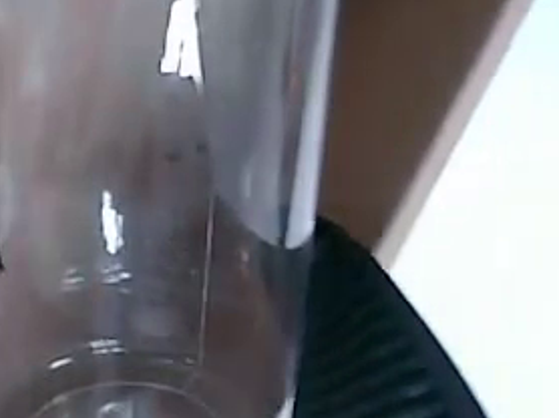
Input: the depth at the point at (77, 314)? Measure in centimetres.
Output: about 13.2 centimetres
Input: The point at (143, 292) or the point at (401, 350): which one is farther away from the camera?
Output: the point at (143, 292)
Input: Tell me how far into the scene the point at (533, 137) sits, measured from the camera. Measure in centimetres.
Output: about 21.2 centimetres
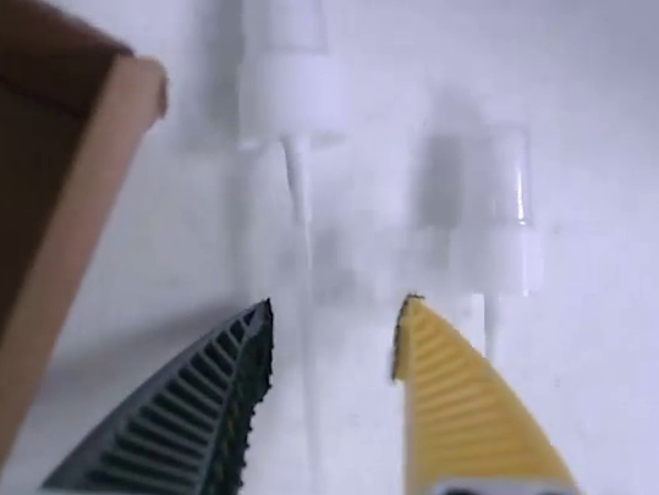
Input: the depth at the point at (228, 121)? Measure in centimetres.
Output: about 15.5 centimetres
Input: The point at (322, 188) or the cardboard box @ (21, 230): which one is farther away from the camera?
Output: the point at (322, 188)
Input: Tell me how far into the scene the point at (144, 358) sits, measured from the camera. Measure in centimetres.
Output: about 14.7 centimetres
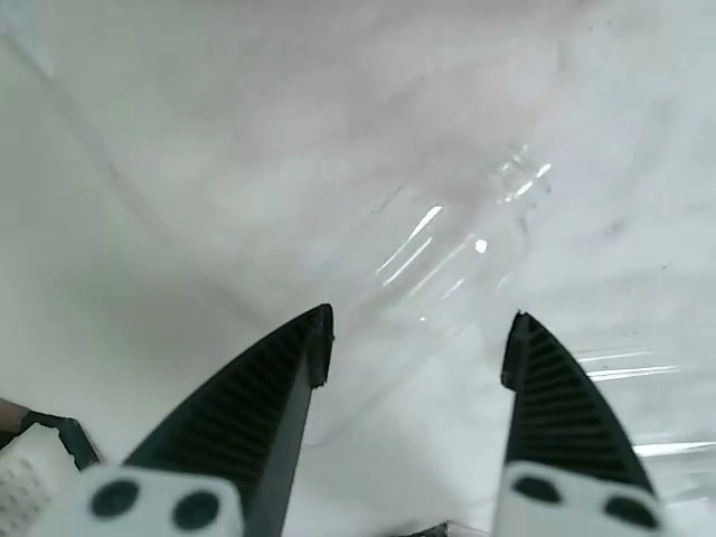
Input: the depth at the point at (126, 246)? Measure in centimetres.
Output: about 17.2 centimetres
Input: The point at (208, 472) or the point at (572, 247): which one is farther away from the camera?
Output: the point at (572, 247)
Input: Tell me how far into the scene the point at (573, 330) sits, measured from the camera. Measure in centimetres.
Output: about 17.9 centimetres
